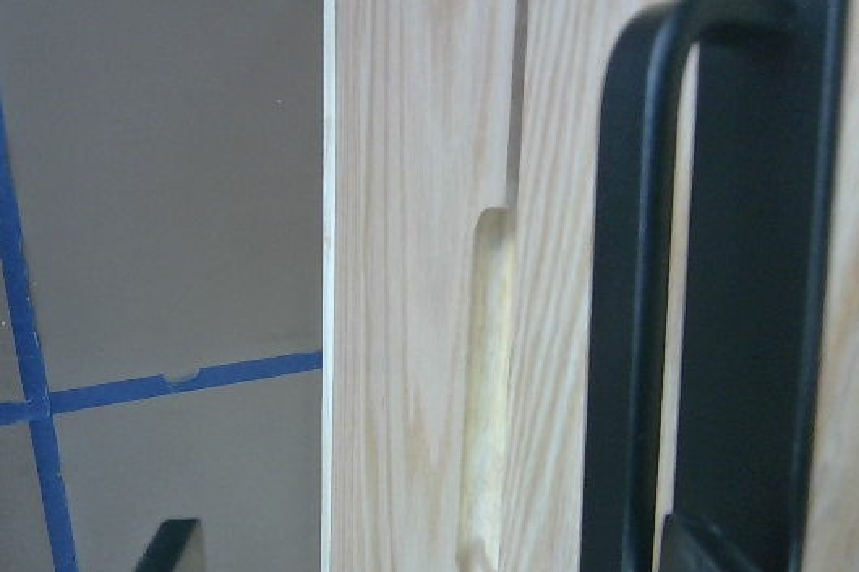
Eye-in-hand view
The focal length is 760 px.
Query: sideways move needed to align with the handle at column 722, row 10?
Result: From here, 47 mm right.
